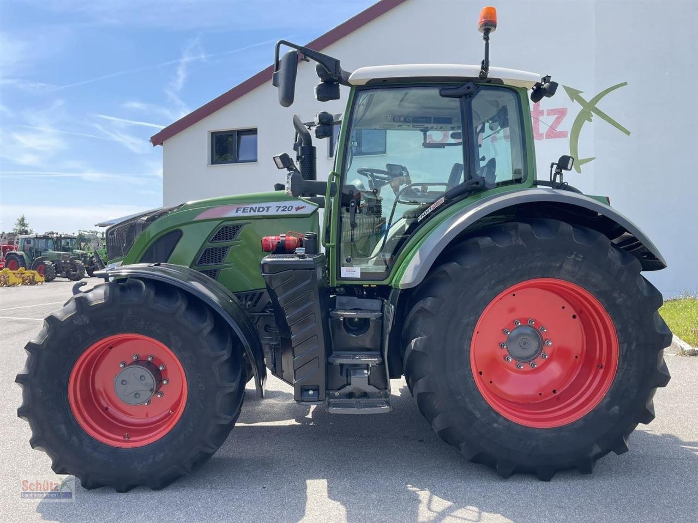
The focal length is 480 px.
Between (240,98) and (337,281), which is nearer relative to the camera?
(337,281)

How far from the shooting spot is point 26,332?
7465 millimetres

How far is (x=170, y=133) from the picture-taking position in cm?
1230

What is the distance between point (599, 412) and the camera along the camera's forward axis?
2.67m

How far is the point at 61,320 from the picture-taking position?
262cm

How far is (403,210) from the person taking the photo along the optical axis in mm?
3039

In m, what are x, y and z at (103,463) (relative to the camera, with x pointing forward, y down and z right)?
(2.59, 1.08, -1.31)

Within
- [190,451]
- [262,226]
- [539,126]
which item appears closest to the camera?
[190,451]

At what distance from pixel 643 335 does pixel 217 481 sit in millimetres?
2489

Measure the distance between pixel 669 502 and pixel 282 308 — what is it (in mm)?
2247

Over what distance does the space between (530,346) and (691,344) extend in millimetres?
3842

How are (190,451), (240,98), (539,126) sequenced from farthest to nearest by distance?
1. (240,98)
2. (539,126)
3. (190,451)

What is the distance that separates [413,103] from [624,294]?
164 centimetres

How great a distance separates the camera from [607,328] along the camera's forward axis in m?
2.76

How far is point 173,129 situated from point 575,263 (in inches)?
459

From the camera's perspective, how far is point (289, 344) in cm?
298

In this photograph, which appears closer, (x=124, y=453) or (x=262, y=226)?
(x=124, y=453)

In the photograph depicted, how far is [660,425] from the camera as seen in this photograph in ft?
11.2

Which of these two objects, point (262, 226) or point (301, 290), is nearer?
point (301, 290)

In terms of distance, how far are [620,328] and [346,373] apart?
5.11 ft

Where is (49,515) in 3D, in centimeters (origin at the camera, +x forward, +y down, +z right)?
(239, 125, -148)

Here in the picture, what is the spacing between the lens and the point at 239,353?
110 inches

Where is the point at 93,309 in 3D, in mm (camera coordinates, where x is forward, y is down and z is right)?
(2637, 263, -1393)
